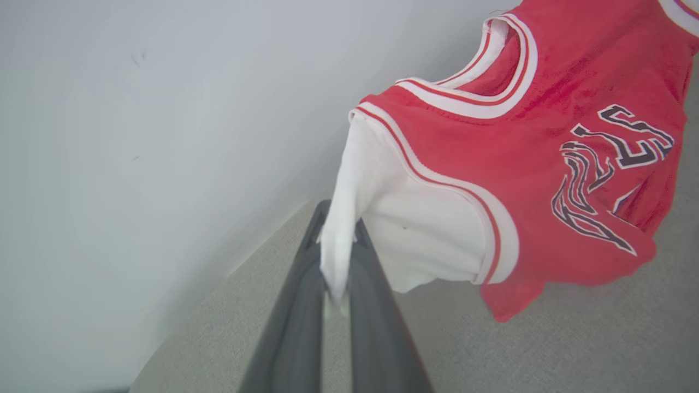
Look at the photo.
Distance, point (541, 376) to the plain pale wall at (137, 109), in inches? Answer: 22 inches
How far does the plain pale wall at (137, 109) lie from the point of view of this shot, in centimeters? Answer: 35 centimeters
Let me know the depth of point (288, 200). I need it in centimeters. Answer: 60 centimeters
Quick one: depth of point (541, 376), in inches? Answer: 9 inches
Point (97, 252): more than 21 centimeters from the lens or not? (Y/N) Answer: Y
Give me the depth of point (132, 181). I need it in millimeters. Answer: 403 millimeters
